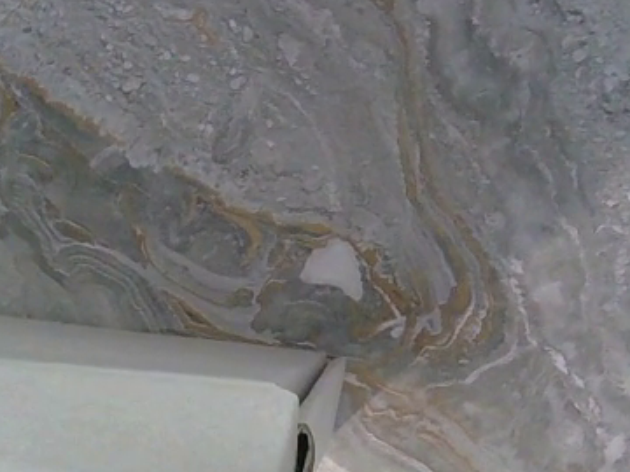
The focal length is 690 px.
Operator: Find the real distance, not the image one, between the box located at (0, 409) and point (571, 135). I need it in centimetres. Leave out the unit.
Robot: 19.1
Operator: Checking: how far is point (394, 194) from my camera right now? I need it in centimetres. Leave out the unit.
Robot: 23.0
Operator: What's the distance to the box located at (0, 409) from the camera position? I need it in centimetres. Leave out the unit.
Robot: 9.1
Operator: Say which is more distant from the camera: point (198, 429) or point (571, 135).
Robot: point (571, 135)
Operator: Tell me the distance between the camera and point (508, 86). I need it in centimetres. Leave out the unit.
Robot: 22.8
Operator: Tell me if point (65, 88) is nearer to the camera than 60 cm. (Y/N)
Robot: Y
